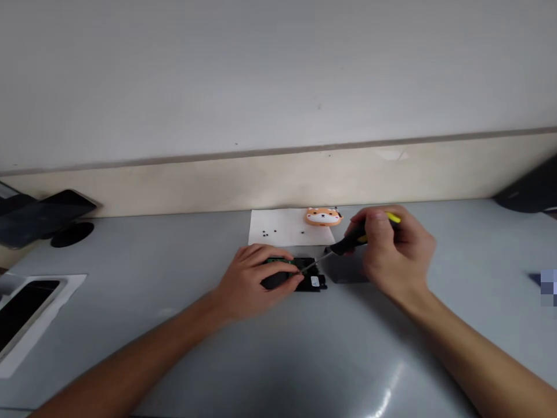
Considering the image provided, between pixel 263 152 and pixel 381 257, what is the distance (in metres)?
0.258

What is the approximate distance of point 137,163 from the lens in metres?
0.310

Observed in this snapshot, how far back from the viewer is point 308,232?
1.260 ft

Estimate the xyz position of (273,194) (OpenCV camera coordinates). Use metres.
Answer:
(-0.013, -0.043, 0.394)

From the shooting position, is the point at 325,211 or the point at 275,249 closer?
the point at 275,249

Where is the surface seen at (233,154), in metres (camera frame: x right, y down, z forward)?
(-0.080, -0.126, 0.309)

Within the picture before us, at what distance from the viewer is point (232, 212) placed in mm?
442

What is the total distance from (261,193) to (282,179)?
6.4cm

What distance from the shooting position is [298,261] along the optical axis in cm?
32.6

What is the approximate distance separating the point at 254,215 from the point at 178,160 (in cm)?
21.6

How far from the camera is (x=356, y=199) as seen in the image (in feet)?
1.375

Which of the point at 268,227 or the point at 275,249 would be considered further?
the point at 268,227

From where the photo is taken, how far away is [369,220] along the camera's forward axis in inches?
7.31

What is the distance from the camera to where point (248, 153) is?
0.310 meters

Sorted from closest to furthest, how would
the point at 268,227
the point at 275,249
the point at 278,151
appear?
1. the point at 275,249
2. the point at 278,151
3. the point at 268,227

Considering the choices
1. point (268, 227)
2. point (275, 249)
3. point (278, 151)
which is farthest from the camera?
point (268, 227)

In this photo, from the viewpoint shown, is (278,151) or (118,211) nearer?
(278,151)

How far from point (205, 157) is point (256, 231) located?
21.7 cm

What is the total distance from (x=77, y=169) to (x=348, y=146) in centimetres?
52.0

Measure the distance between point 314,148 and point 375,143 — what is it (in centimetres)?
10.6

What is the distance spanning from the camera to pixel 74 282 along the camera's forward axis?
300 millimetres

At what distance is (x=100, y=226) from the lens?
0.411 metres

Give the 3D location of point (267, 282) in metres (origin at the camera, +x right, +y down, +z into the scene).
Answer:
(-0.017, 0.131, 0.249)
